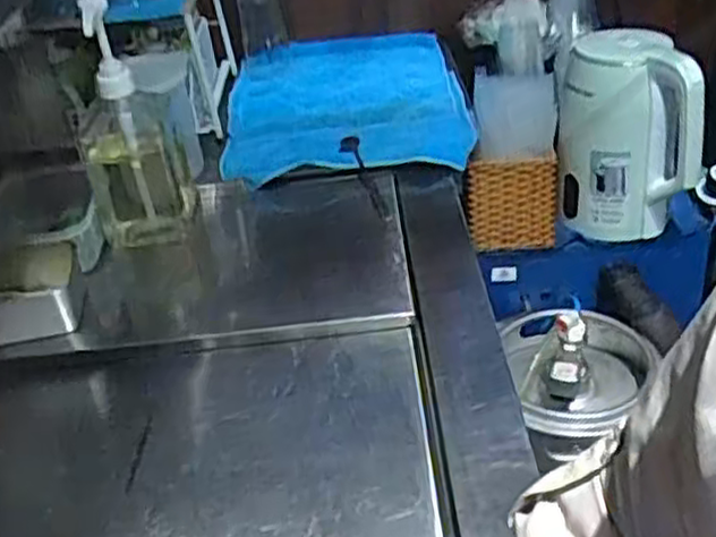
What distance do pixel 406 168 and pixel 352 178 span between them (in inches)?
3.07

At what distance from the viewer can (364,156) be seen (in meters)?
1.108

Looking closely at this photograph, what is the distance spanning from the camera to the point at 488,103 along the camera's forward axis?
118.6cm

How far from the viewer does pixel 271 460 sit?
28.88 inches

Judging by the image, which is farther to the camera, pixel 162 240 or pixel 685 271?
pixel 685 271

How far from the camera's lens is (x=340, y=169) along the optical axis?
110.0 cm

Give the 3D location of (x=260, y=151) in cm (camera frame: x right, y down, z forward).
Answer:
(-13.4, -16.0, 113.7)

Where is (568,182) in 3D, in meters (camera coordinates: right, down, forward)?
(0.295, -0.120, 1.154)

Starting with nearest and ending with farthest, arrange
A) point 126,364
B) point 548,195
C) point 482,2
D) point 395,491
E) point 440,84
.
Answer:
point 395,491
point 126,364
point 548,195
point 440,84
point 482,2

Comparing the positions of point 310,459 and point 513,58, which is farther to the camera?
point 513,58

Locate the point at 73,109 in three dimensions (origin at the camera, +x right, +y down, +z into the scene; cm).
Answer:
(-38.5, -21.5, 113.3)

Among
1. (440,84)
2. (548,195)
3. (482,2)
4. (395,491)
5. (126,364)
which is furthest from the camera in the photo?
(482,2)

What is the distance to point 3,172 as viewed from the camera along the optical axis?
1120 mm

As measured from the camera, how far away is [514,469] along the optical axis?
659 mm

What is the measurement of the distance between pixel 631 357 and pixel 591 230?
0.194m

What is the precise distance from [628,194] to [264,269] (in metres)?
0.527

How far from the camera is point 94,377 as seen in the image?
86.0cm

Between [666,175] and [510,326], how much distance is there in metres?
0.303

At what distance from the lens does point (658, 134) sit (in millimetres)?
1107

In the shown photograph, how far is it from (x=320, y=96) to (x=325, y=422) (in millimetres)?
642

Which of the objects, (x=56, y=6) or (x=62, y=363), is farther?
(x=56, y=6)

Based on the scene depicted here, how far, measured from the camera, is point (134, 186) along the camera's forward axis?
3.323 ft

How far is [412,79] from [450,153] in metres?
0.233
